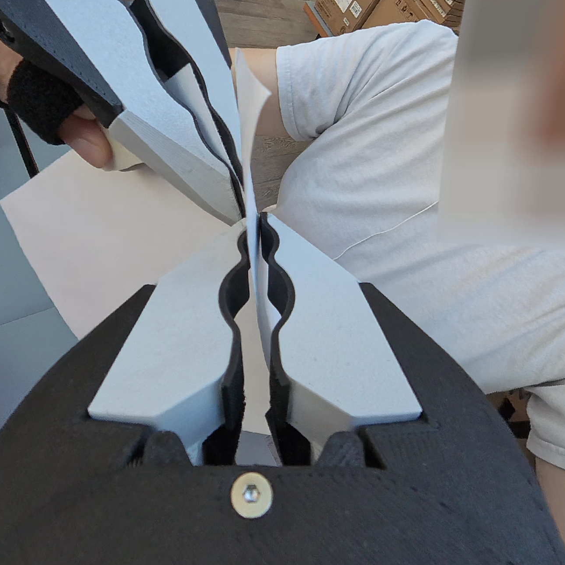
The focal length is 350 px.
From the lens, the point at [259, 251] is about 0.132 meters away.
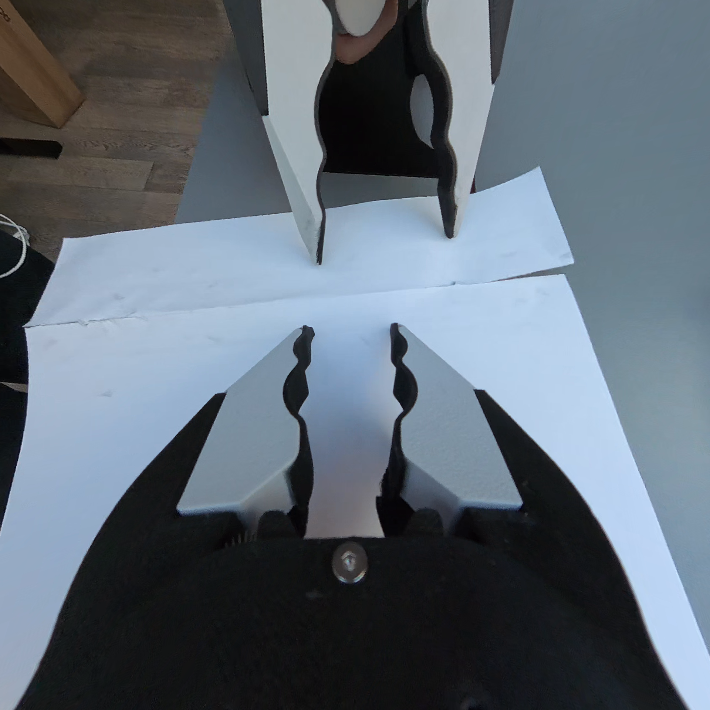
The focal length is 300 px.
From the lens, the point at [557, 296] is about 0.162 meters away.
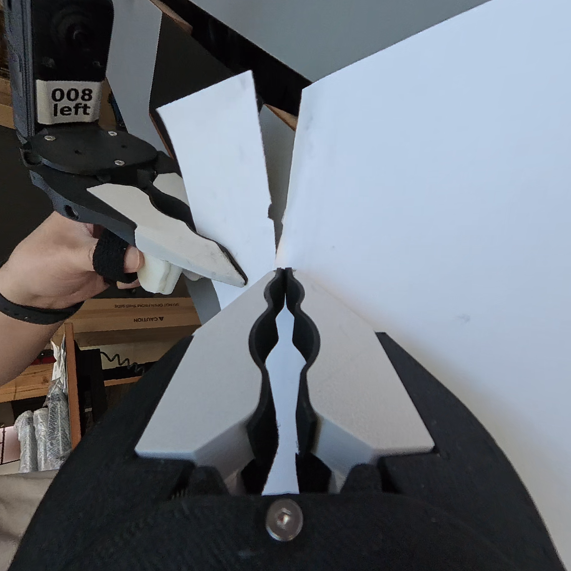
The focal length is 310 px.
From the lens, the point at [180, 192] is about 0.207 meters away.
